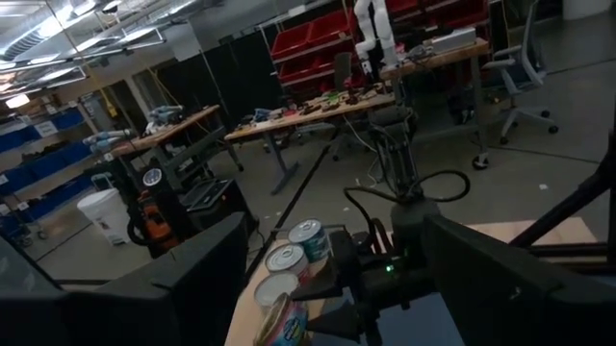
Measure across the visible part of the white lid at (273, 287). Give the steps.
True size ~ 8.2 cm
Edge pixels: (255, 299), (294, 275)
Size in pixels = sqrt((294 - 255)**2 + (299 - 275)**2) = 46 px
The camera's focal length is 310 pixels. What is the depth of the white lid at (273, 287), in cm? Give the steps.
Depth = focal length * true size / size in pixels = 310 * 8.2 / 46 = 55.3 cm
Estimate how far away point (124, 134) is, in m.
3.565
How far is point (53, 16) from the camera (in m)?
4.413
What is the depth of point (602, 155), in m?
2.318
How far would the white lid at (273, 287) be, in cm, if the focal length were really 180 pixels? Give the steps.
Depth = focal length * true size / size in pixels = 180 * 8.2 / 46 = 32.1 cm
